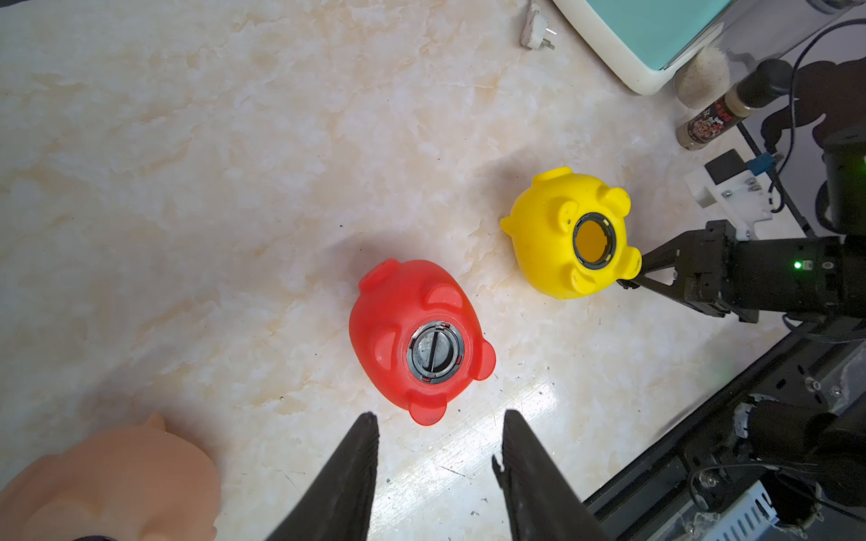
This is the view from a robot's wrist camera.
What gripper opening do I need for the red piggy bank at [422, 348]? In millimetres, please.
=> 113 mm
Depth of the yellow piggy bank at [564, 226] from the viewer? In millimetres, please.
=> 247 mm
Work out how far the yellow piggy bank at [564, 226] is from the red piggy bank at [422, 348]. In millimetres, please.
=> 145 mm
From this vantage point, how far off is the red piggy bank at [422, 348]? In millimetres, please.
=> 226 mm
